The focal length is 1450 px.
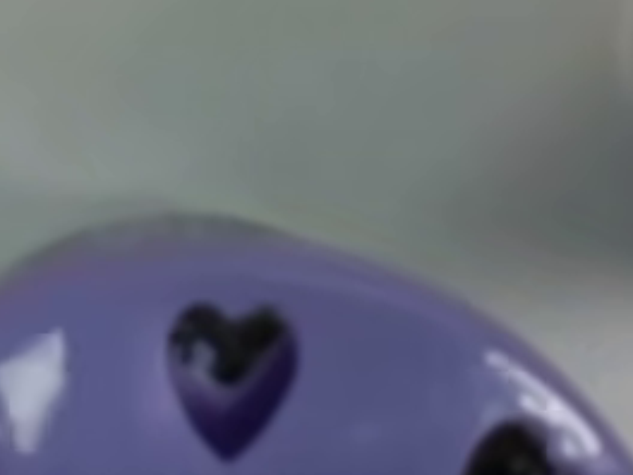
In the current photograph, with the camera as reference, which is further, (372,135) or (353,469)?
(372,135)

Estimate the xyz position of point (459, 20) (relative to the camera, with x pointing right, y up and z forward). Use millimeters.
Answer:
(14, 21, 145)

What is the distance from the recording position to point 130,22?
141mm

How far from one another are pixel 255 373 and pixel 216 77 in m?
0.054

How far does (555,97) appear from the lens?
147mm

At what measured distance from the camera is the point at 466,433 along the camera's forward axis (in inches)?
3.80

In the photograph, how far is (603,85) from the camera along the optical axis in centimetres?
14.7

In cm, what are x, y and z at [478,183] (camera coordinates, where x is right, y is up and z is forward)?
(1.6, 0.5, 14.7)

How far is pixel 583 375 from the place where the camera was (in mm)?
150

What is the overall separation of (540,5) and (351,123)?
0.022 m

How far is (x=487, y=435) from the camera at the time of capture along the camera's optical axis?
9.7cm

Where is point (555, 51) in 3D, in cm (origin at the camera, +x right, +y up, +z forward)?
(2.3, 1.8, 14.6)

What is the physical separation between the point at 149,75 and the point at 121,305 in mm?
52

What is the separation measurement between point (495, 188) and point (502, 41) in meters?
0.015

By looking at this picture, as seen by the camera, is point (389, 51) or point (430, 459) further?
point (389, 51)

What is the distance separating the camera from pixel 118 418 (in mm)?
93

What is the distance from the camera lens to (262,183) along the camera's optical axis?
144mm

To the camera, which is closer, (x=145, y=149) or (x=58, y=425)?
(x=58, y=425)

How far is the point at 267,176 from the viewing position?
0.144m

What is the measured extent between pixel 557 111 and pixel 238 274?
0.061 metres
